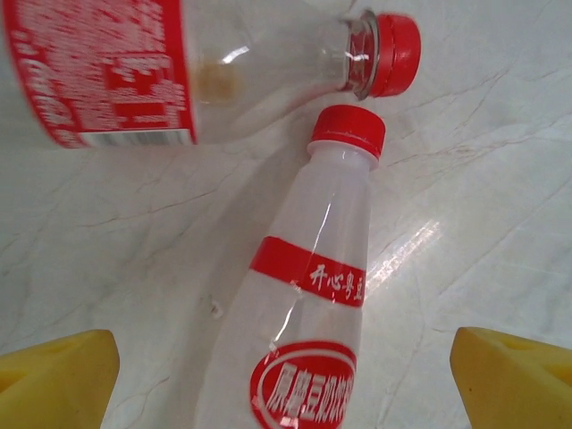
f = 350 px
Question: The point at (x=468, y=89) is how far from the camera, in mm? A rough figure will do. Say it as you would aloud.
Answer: one hundred seventy-eight millimetres

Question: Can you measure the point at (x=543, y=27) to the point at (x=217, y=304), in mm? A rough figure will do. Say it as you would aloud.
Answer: two hundred eighteen millimetres

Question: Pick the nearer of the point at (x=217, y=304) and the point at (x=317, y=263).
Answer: the point at (x=317, y=263)

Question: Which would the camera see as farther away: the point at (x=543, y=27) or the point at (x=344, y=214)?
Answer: the point at (x=543, y=27)

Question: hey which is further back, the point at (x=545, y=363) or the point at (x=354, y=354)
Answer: the point at (x=354, y=354)

